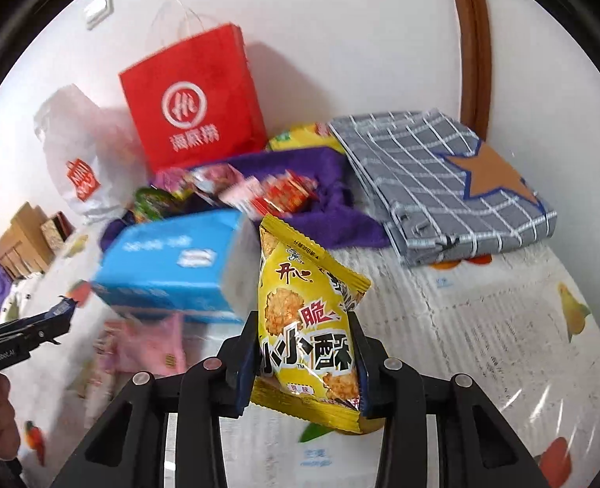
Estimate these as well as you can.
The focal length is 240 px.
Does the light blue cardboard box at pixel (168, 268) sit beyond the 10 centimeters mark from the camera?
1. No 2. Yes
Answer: 2.
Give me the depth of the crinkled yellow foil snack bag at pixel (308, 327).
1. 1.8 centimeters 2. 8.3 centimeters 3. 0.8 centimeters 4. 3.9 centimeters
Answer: 2.
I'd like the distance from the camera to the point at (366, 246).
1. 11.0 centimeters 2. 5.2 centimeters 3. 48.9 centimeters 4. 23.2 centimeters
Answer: 4.
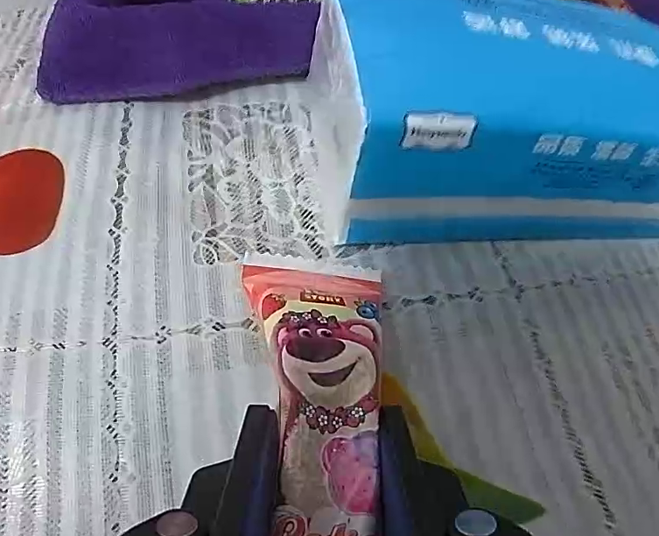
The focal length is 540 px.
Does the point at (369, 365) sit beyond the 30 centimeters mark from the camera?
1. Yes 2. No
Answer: 2.
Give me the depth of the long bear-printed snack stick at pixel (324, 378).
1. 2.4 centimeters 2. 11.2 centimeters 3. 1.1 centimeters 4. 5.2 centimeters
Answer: 2.
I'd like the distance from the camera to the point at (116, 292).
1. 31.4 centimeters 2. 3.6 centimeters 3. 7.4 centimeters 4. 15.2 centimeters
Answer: 4.
